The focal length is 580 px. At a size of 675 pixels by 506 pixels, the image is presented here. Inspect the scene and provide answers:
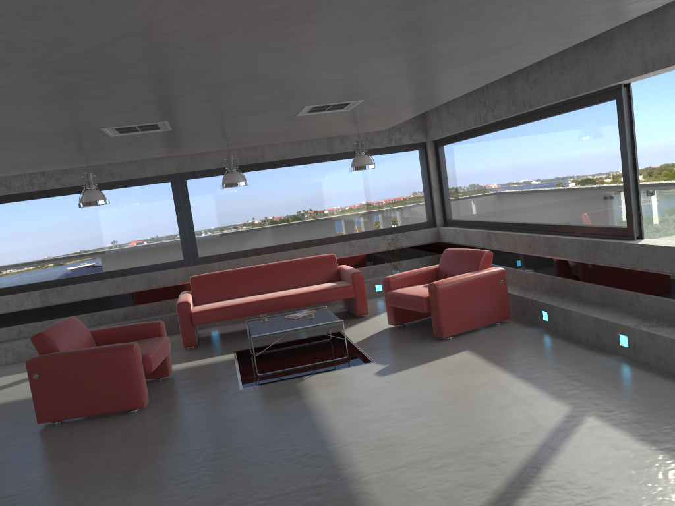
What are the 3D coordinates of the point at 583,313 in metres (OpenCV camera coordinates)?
(2.44, 0.60, 5.82)

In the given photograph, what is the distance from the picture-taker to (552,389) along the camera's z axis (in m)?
4.76

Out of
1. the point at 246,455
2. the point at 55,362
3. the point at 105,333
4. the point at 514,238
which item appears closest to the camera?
the point at 246,455

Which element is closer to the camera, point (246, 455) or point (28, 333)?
point (246, 455)

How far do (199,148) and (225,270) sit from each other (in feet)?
6.39

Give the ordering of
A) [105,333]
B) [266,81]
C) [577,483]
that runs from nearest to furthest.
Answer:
[577,483] < [266,81] < [105,333]

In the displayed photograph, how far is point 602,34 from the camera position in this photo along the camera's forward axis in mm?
5474

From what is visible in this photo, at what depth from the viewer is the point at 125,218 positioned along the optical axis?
363 inches

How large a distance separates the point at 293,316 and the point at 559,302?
3.00 meters

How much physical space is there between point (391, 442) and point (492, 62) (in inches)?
116

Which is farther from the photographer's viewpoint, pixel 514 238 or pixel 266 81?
pixel 514 238

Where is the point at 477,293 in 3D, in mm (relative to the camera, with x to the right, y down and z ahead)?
(1614, 467, 6735)

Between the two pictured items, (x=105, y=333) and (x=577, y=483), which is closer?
(x=577, y=483)

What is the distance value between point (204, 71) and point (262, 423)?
2.90m

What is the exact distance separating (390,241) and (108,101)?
6640mm

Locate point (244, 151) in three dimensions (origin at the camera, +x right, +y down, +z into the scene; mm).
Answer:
(-1488, -1626, 9393)

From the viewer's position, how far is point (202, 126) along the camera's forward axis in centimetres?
570

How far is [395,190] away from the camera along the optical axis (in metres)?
10.1

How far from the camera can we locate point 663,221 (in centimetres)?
837

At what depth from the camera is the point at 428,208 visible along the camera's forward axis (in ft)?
33.6

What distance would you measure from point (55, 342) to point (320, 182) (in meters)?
5.25

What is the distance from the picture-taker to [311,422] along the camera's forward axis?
4.78 metres

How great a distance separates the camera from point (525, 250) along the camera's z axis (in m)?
7.45
